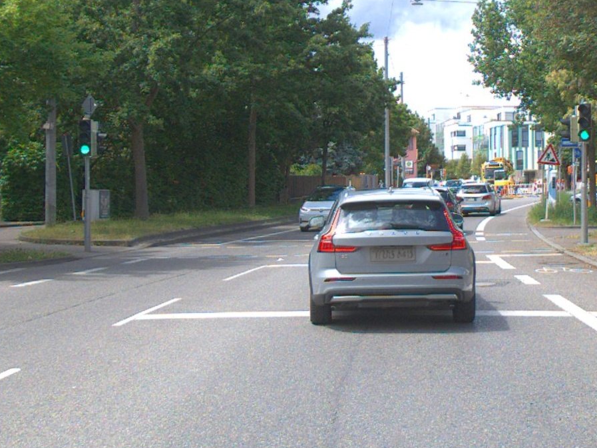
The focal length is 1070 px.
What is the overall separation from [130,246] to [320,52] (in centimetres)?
1665

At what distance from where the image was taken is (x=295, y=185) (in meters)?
64.2

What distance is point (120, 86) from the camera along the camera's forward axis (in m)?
33.6

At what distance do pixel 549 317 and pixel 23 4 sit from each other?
12.8 meters

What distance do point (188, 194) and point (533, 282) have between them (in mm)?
35374

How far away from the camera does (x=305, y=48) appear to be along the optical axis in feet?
148

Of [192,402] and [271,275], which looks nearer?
[192,402]

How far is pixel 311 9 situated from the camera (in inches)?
1844

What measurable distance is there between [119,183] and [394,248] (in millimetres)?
34799

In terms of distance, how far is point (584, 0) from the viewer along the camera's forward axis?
20.7 metres

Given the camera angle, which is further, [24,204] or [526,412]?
[24,204]

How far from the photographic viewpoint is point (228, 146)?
54.1m

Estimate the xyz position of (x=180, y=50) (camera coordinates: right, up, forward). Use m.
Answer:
(-3.47, 4.87, 31.68)

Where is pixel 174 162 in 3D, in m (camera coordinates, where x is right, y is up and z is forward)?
(-5.55, 2.65, 48.61)

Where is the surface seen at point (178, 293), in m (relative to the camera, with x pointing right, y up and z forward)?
(-1.80, -1.00, 16.44)

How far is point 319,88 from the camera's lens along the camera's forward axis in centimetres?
4737

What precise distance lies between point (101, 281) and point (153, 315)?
6.05 metres

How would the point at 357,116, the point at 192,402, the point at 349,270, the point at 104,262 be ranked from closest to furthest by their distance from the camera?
the point at 192,402, the point at 349,270, the point at 104,262, the point at 357,116

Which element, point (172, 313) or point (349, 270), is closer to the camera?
point (349, 270)

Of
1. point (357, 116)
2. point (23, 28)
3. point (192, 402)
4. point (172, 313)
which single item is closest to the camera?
point (192, 402)

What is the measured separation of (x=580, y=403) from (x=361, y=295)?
3729 mm

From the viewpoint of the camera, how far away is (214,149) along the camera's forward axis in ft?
172

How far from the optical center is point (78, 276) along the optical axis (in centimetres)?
2069
